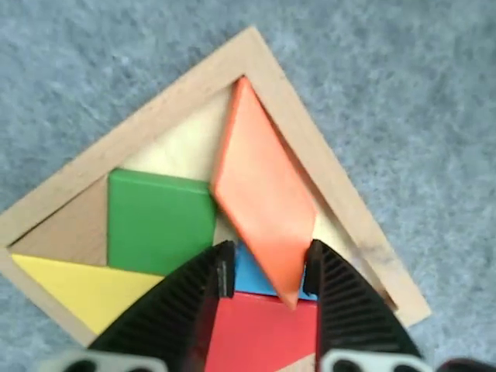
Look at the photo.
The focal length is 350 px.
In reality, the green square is 3 centimetres wide.
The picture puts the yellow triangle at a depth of 13 centimetres.
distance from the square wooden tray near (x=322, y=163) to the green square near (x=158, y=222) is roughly 6 centimetres
